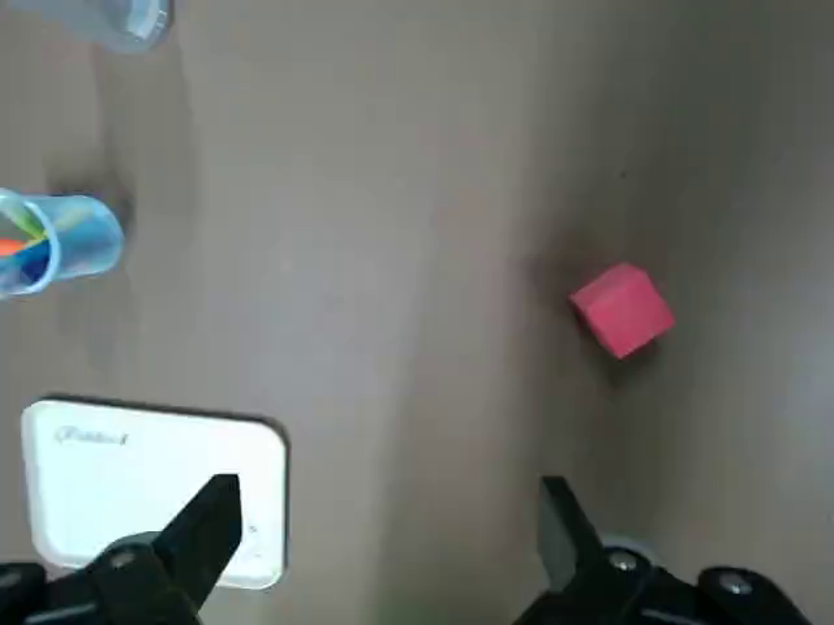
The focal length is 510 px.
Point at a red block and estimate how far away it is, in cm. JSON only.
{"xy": [620, 305], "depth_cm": 45.9}
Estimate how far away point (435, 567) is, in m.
0.606
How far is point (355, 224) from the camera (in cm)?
51.8
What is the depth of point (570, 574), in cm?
10.7
